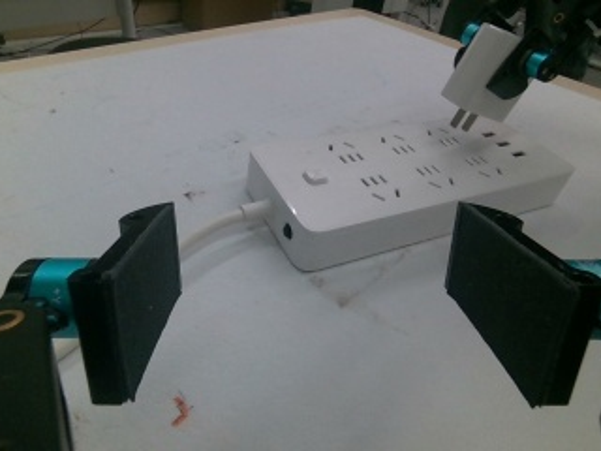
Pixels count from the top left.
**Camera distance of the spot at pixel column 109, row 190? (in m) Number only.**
0.25

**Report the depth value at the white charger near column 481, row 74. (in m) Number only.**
0.26

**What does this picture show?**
A robotic gripper holds a white plug over a power strip on a white table, seen from between another gripper's dark fingers.

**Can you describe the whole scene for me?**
A white power strip with several sockets and a cable lies on a worn, marked white tabletop. At the upper right, a robotic gripper with teal parts holds a white plug above the strip, its metal prongs pointing down. Two dark gripper fingers frame the view at the left and right in the foreground.

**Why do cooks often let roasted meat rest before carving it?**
Resting helps the meat hold on to more of its juices when it is cut.

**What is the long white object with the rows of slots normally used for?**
Powering several electrical devices

